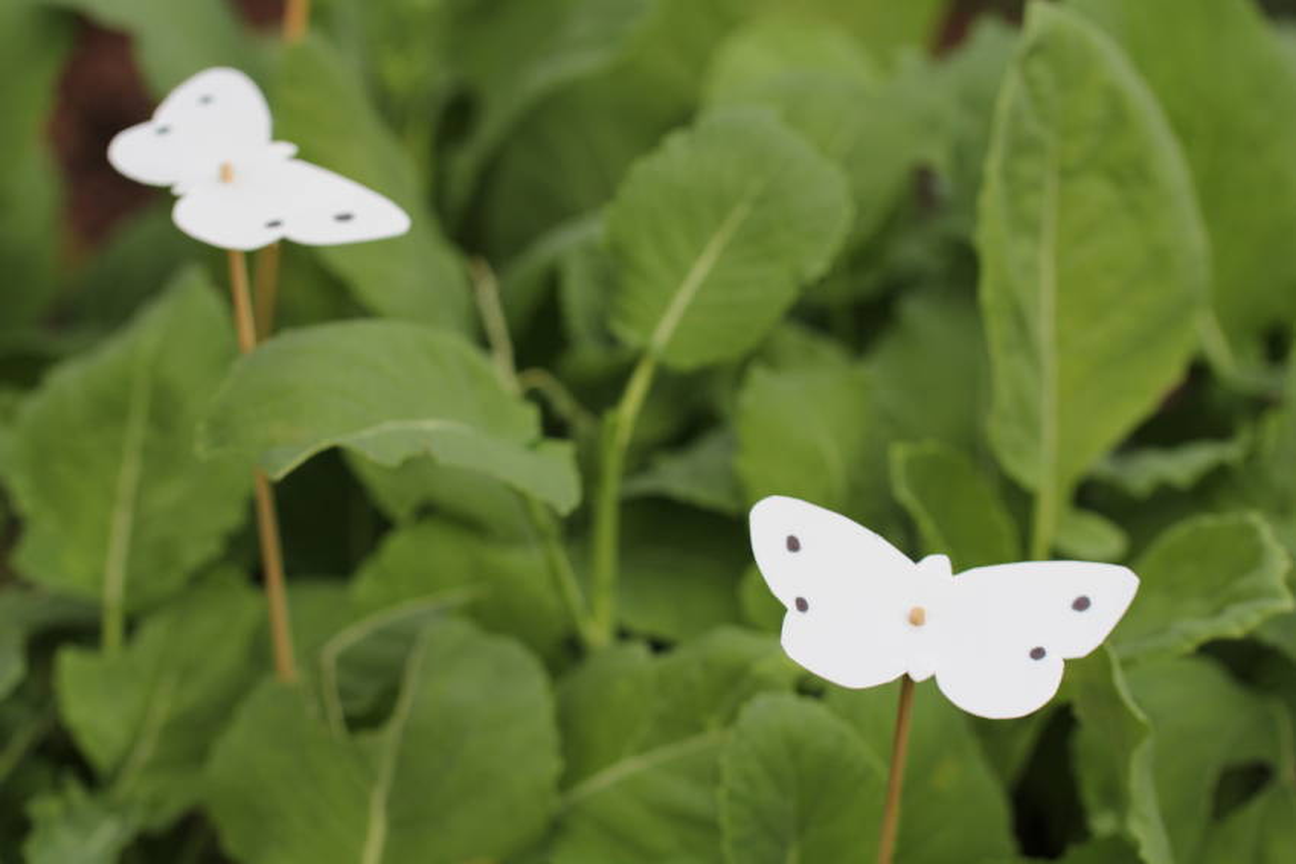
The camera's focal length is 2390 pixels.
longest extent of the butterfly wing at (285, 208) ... 1.6 in.
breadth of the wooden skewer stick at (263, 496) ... 0.1 in.
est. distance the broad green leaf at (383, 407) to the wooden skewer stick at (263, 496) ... 1.6 in.
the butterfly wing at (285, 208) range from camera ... 16.9 in.
